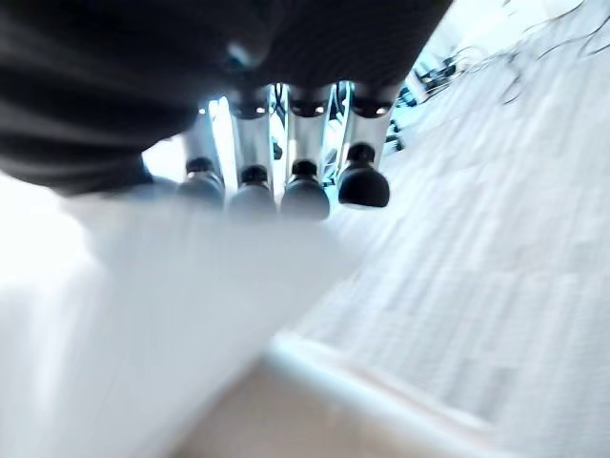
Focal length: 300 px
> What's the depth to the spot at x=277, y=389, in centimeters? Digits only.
16.9
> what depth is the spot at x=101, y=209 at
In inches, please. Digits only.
4.4
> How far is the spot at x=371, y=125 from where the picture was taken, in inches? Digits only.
4.5
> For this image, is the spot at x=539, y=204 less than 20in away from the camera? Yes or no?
No
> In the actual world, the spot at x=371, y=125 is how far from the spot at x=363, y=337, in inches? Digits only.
33.0
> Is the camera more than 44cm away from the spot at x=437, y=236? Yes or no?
Yes
